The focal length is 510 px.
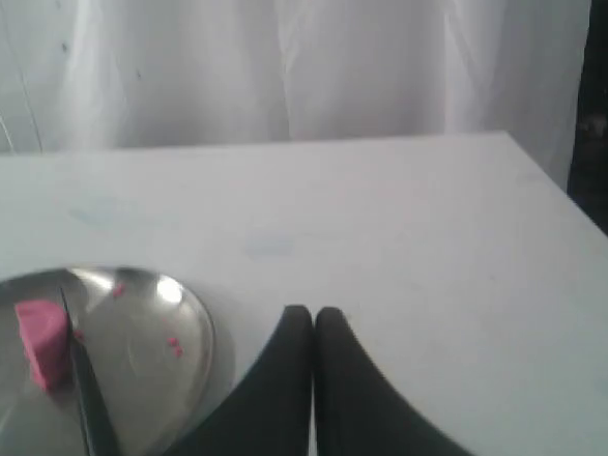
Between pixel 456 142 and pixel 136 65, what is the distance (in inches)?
18.31

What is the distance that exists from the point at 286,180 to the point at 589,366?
1.278 feet

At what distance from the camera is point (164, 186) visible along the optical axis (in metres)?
0.642

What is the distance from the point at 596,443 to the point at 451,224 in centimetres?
25.4

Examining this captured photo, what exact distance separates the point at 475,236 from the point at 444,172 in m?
0.154

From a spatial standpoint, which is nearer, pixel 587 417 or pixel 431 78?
pixel 587 417

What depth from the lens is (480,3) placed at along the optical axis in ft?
2.116

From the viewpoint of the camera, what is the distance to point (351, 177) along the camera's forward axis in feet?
2.066

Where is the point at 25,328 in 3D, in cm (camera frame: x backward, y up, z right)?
(-36.0, -6.8, -19.1)

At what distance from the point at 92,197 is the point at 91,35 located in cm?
24.0

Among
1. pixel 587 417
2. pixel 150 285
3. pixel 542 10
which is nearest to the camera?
pixel 587 417

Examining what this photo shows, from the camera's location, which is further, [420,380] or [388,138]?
[388,138]

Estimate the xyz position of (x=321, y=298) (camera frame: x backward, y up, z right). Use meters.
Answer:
(-0.423, -0.058, 0.015)

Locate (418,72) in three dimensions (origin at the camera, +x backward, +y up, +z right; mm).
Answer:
(-709, 219, 161)

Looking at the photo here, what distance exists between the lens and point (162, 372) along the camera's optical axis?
35.8cm

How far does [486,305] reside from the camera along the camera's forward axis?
402 mm

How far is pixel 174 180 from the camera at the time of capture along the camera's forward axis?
656mm

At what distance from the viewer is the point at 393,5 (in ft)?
2.151

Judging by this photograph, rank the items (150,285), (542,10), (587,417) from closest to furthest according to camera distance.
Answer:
(587,417)
(150,285)
(542,10)

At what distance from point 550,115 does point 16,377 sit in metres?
0.706

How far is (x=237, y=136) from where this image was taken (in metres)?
0.778

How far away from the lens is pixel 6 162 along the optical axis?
75.0 centimetres

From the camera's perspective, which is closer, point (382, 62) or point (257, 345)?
point (257, 345)
